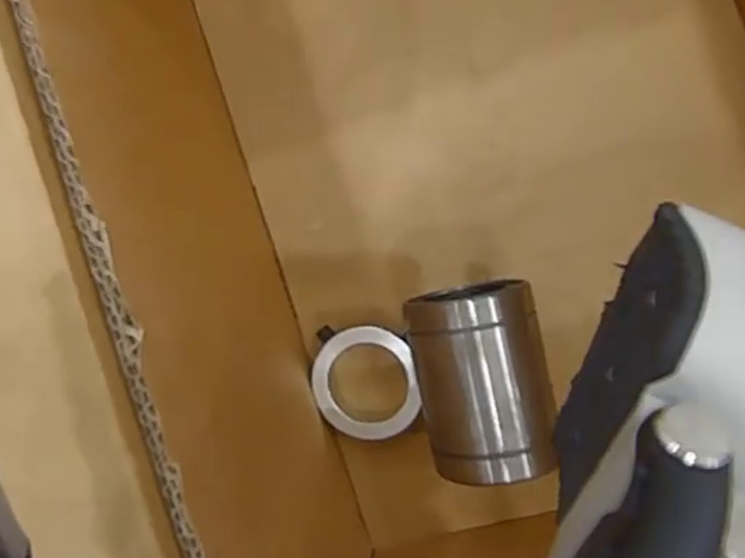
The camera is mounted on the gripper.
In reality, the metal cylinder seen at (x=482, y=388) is 5 centimetres wide.
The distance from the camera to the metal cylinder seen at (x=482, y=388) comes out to 24 centimetres.
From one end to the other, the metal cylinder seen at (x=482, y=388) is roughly 7 centimetres.
